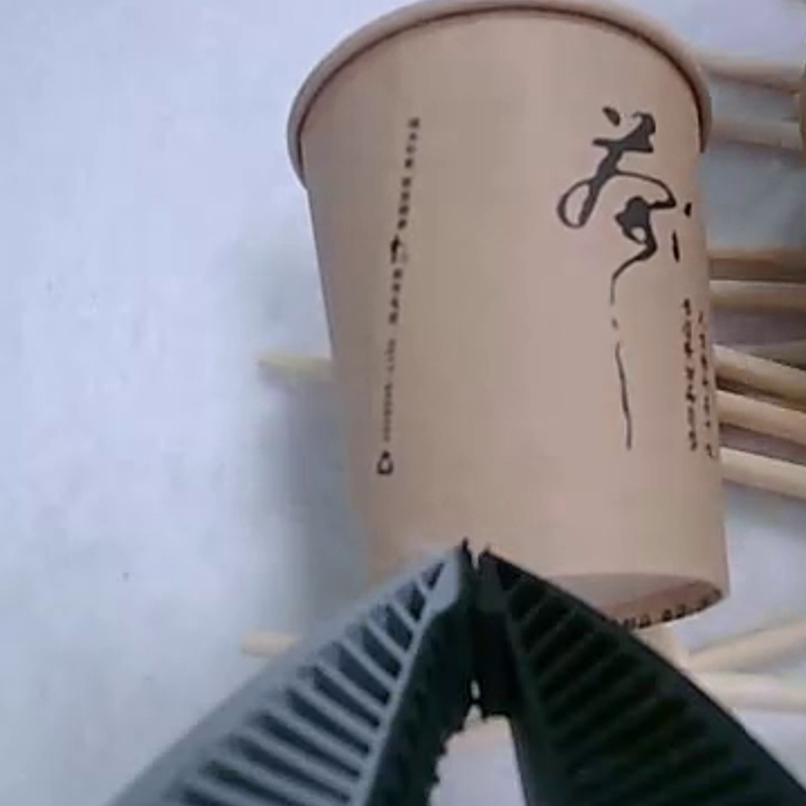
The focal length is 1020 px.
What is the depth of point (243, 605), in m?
0.184
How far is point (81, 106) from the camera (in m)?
0.238
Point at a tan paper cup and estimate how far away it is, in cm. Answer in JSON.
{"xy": [497, 142], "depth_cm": 13.0}
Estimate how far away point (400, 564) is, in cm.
12.5
